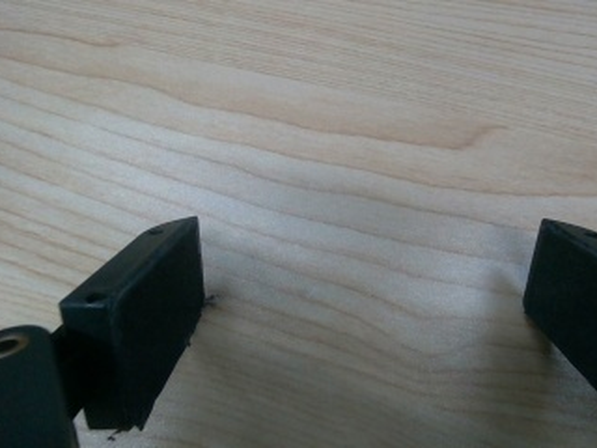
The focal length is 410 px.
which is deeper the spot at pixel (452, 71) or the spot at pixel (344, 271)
the spot at pixel (452, 71)
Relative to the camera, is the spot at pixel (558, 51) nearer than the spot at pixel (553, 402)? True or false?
false
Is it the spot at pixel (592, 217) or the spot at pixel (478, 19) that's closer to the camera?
the spot at pixel (592, 217)
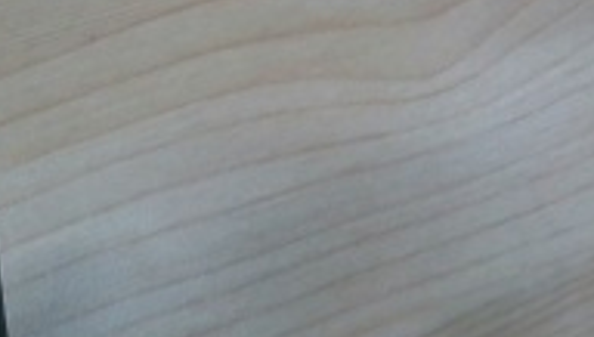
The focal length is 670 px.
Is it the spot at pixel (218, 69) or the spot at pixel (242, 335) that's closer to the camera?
the spot at pixel (242, 335)
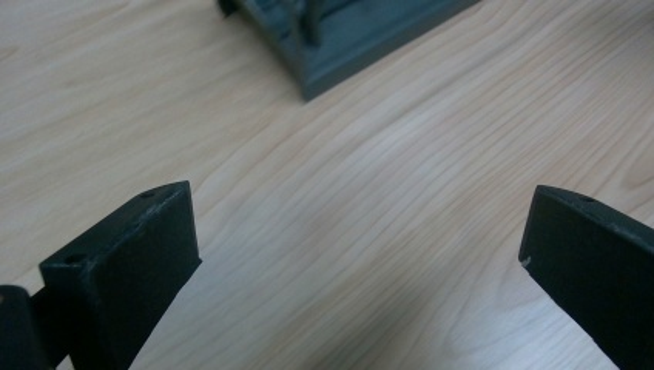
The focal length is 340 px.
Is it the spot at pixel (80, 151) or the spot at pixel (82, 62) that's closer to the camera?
the spot at pixel (80, 151)
